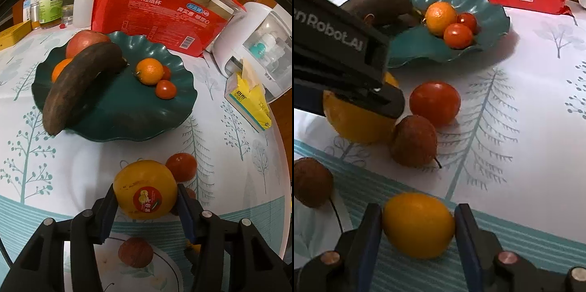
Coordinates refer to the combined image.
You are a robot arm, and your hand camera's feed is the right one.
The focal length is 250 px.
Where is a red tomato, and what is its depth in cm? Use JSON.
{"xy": [434, 103], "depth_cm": 16.7}
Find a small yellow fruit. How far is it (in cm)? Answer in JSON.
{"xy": [417, 229], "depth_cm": 10.8}
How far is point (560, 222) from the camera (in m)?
0.127
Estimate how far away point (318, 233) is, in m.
0.139
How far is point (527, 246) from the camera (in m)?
0.122
